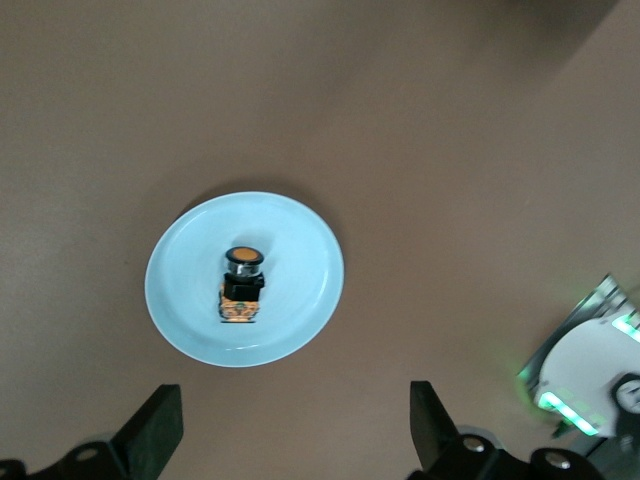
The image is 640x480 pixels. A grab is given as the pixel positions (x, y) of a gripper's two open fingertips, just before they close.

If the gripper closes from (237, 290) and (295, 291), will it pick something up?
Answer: No

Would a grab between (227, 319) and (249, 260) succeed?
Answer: No

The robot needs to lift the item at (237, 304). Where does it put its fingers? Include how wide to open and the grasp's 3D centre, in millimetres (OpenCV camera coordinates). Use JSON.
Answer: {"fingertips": [[211, 279], [271, 283]], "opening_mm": 58, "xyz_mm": [-78, 36, 375]}

